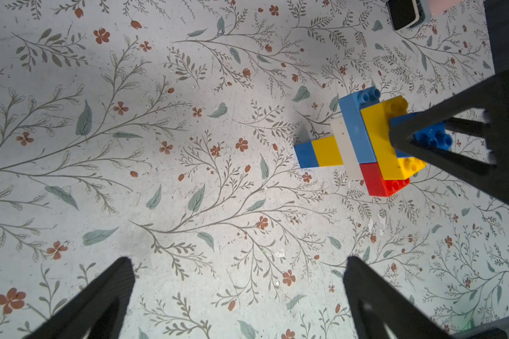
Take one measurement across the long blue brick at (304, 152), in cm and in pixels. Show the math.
Physical size ~ 3.1 cm
Edges: (302, 143), (309, 167)
Apparent size = sqrt((309 - 302)**2 + (167 - 143)**2) = 25 px
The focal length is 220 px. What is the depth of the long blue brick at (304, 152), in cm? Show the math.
Distance = focal length * physical size / apparent size = 220 * 3.1 / 25 = 27.3 cm
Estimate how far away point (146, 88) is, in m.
0.25
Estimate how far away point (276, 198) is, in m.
0.29
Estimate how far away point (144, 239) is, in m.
0.23
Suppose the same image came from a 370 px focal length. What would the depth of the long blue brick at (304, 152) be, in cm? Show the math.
Distance = focal length * physical size / apparent size = 370 * 3.1 / 25 = 45.9 cm
